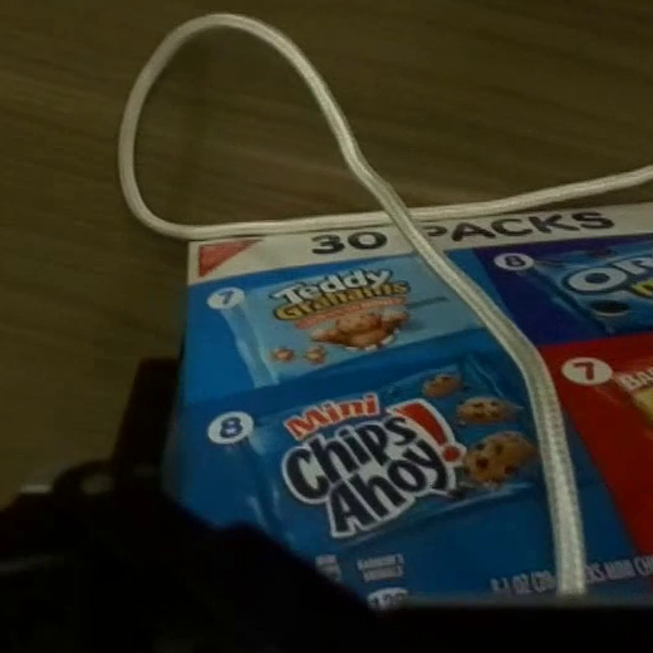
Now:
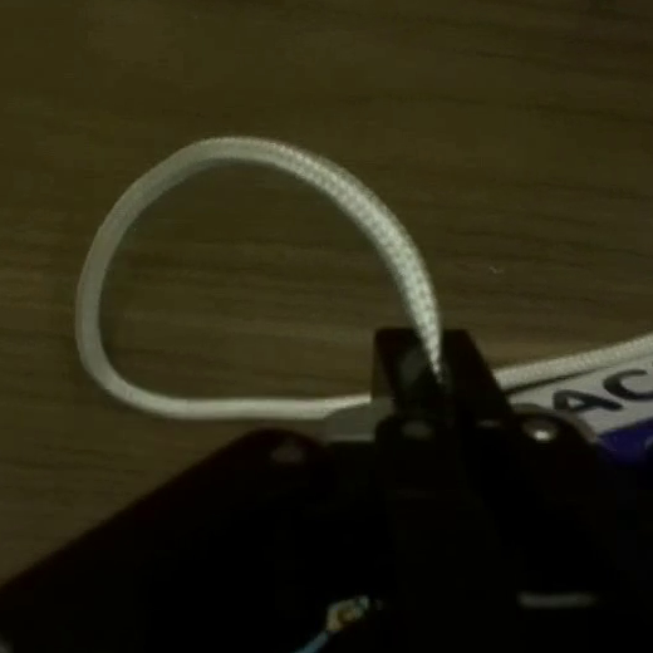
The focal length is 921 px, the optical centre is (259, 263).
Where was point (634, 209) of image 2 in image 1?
[511, 104]
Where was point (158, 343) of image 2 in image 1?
[184, 154]
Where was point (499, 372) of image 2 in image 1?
[408, 203]
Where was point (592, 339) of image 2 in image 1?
[474, 190]
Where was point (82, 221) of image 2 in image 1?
[142, 68]
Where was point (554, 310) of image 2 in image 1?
[450, 167]
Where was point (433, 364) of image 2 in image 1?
on the gripper
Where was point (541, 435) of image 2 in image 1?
on the gripper
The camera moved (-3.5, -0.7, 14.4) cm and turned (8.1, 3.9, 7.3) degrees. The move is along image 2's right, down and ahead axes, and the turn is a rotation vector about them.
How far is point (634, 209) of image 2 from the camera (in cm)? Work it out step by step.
In image 1: (511, 104)
Lens distortion: small
Corrected for the turn = (511, 104) rotated by (-8.1, -3.9, -7.3) degrees = (428, 211)
Disparity in x = 428 − 634 = -206 px
Pixels from centre = 428 − 259 = 169 px
Depth = (focal length × move right − pixels from centre × move ahead) / disparity = (921 × (-3.5) − 169 × 14.4) / (-206) = (-3223.5 − 2433.6) / (-206) = -5657.1 / (-206) = 27.5 cm
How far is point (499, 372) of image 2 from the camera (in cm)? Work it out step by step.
In image 1: (408, 203)
Lens distortion: small
Corrected for the turn = (408, 203) rotated by (-8.1, -3.9, -7.3) degrees = (344, 319)
Disparity in x = 344 − 499 = -155 px
Pixels from centre = 344 − 259 = 85 px
Depth = (focal length × move right − pixels from centre × move ahead) / disparity = (921 × (-3.5) − 85 × 14.4) / (-155) = (-3223.5 − 1224) / (-155) = -4447.5 / (-155) = 28.7 cm
